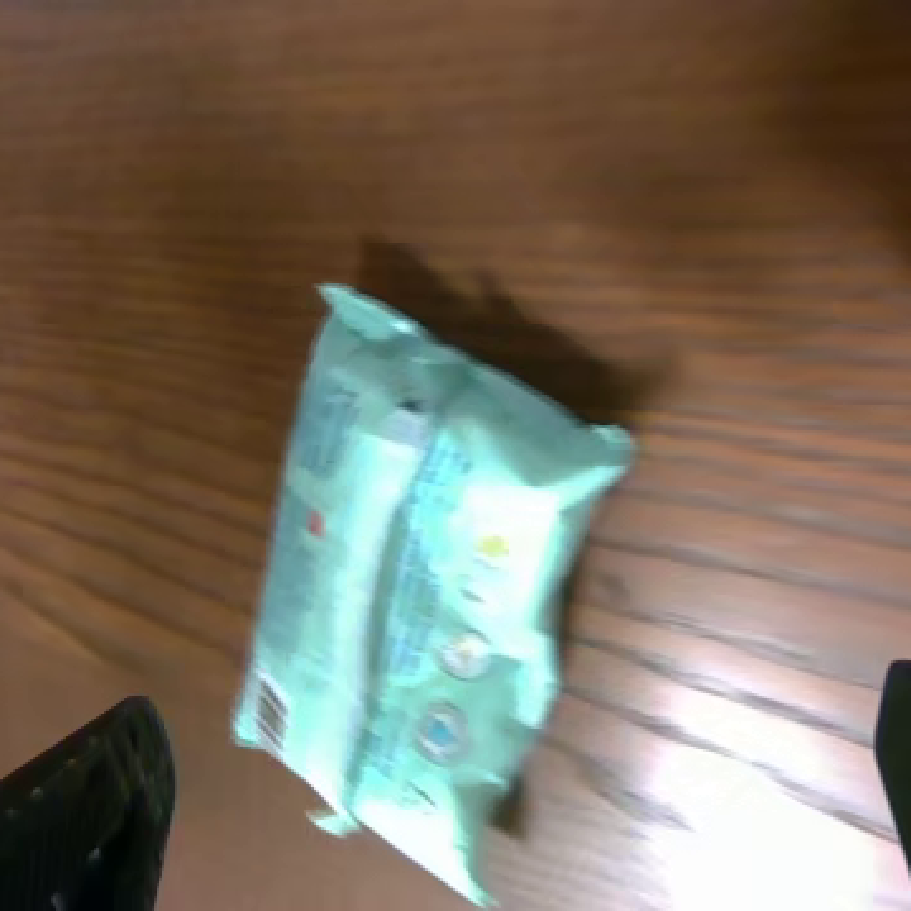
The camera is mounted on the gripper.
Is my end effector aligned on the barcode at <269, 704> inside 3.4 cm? No
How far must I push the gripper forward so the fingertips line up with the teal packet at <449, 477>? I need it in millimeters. 73 mm more.
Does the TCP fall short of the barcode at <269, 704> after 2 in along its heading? Yes
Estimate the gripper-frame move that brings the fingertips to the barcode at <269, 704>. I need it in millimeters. Move the gripper 55 mm left, 63 mm down and 79 mm forward.
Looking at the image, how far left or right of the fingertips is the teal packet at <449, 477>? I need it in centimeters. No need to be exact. For the teal packet at <449, 477>: 1 cm left.
